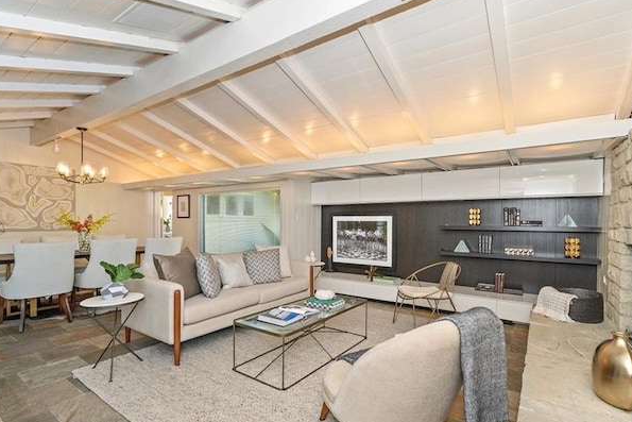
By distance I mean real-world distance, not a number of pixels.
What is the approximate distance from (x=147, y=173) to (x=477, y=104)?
742cm

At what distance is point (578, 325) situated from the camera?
310cm

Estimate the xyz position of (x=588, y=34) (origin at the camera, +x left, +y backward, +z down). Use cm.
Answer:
(-191, -236, -123)

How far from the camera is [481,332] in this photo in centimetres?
164

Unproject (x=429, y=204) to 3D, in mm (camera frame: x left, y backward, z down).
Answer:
(-1742, -5194, -97)

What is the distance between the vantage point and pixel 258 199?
654cm

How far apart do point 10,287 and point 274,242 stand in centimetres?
357

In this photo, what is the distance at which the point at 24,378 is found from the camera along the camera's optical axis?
277 centimetres

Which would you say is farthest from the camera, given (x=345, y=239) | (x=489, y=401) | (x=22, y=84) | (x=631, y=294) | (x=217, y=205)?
(x=217, y=205)

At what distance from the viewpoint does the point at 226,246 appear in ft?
23.2

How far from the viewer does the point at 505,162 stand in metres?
4.13

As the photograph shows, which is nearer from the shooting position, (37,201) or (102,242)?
(102,242)

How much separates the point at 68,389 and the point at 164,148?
4375mm

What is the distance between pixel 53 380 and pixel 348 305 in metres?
2.53

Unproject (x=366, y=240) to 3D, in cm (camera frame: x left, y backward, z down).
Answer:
(-85, -568, 50)

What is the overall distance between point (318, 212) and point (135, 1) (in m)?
4.22

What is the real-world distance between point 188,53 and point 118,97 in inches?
58.8

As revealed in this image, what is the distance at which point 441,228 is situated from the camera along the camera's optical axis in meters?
4.93

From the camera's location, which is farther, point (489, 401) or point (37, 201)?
point (37, 201)

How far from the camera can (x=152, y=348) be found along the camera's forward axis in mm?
3405

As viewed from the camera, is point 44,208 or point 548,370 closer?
point 548,370

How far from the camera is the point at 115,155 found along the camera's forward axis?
754 centimetres

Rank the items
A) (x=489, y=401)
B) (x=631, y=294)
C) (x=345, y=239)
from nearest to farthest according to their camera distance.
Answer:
(x=489, y=401)
(x=631, y=294)
(x=345, y=239)
